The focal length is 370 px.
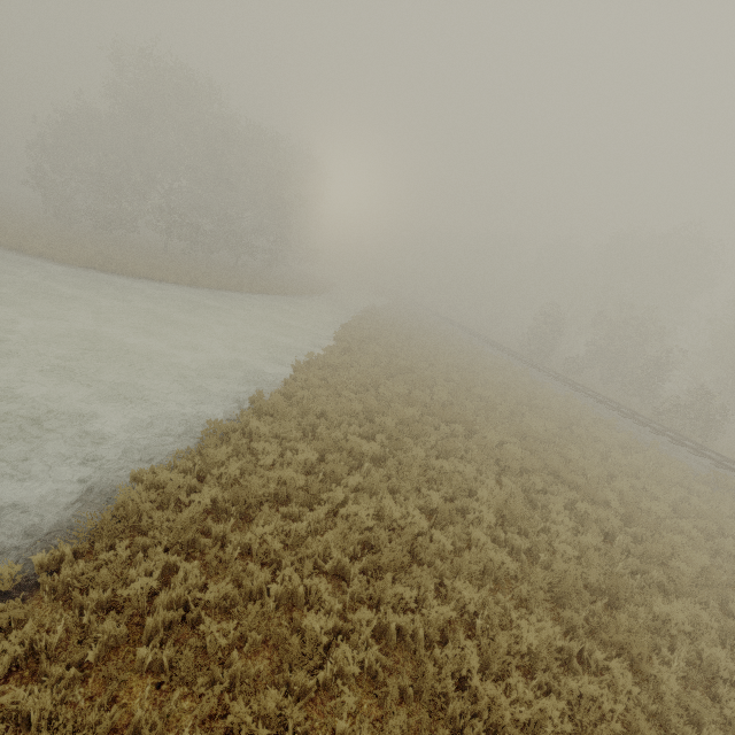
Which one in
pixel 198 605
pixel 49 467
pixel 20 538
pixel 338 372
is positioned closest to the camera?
pixel 198 605

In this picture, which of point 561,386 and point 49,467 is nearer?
point 49,467

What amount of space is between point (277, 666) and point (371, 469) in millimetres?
4837

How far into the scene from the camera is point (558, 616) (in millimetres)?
6523

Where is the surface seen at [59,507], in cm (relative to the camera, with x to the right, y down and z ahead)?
(-502, 227, 598)

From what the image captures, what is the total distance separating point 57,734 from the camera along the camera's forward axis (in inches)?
132

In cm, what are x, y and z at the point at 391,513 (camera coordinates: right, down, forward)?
(47, 294, 738)

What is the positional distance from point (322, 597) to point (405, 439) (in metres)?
5.31

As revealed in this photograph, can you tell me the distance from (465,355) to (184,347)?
18553 millimetres

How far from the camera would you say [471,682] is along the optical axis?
4426 millimetres

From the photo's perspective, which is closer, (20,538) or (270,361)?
(20,538)

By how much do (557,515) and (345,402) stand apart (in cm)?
686

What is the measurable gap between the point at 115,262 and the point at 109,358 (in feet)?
52.1

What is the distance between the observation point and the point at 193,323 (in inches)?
735

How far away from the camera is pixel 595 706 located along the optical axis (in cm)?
454

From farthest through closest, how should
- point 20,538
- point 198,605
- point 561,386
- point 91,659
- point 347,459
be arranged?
point 561,386 > point 347,459 > point 20,538 > point 198,605 > point 91,659

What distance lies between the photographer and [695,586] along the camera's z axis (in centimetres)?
823

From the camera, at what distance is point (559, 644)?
5.46m

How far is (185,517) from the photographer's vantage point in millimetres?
5523

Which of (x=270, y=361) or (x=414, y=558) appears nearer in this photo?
(x=414, y=558)
